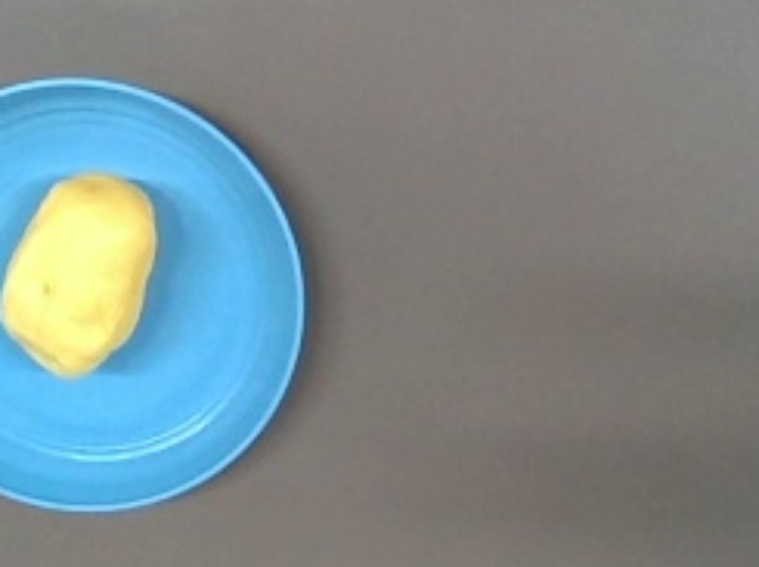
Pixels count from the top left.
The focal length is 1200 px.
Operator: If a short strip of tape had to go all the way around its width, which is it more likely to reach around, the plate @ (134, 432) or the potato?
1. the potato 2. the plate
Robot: 1. the potato
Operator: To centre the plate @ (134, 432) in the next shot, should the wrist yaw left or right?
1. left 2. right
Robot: 1. left
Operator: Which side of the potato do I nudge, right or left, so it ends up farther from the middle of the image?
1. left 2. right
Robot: 2. right
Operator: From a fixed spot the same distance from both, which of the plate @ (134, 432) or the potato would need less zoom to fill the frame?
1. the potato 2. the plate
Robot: 2. the plate
